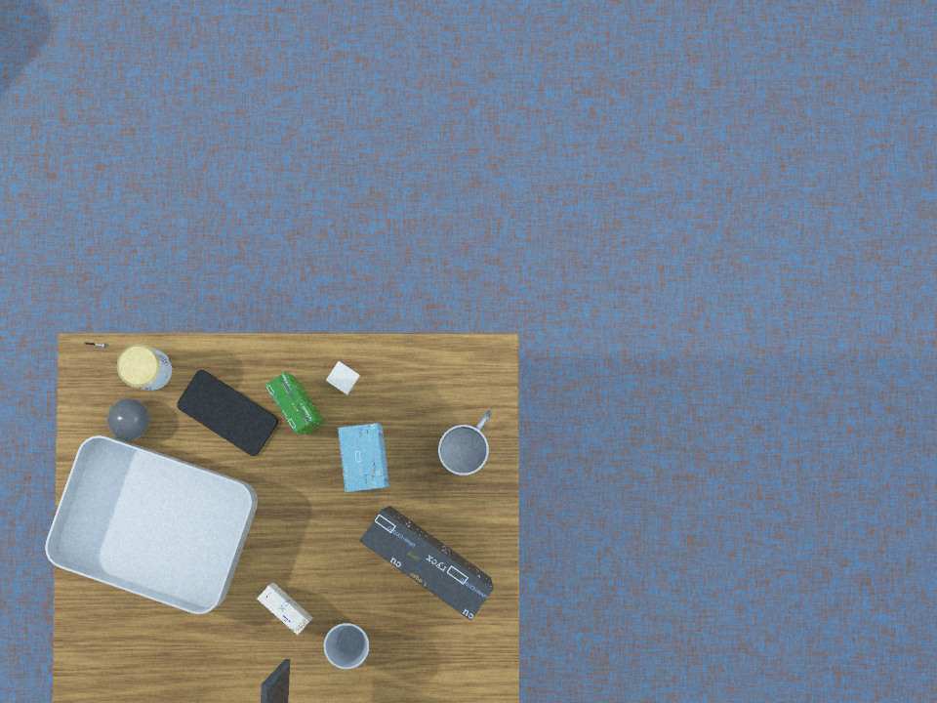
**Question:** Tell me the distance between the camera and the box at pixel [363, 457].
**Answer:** 2.66 m.

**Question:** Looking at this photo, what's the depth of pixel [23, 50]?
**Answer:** 3.57 m.

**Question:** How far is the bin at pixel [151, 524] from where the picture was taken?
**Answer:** 2.82 m.

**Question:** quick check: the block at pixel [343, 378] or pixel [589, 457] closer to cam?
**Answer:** The block at pixel [343, 378].

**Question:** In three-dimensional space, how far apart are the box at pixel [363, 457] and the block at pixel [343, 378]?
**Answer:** 0.20 m.

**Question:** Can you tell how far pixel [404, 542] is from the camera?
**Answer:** 2.55 m.

